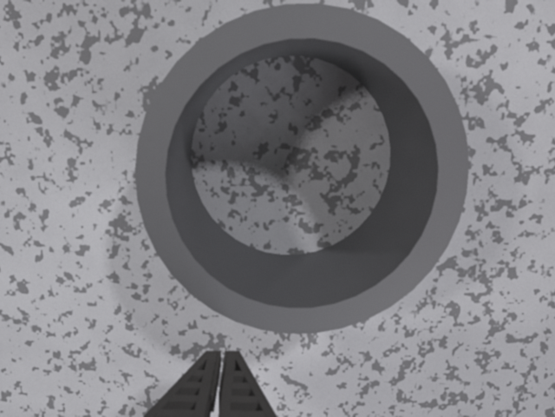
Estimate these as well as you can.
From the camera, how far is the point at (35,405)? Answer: 7.7 inches
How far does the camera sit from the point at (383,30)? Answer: 4.7 inches
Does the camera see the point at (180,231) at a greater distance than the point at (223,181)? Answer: No
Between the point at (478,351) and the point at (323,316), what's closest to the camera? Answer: The point at (323,316)
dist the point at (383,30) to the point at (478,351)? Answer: 5.6 inches
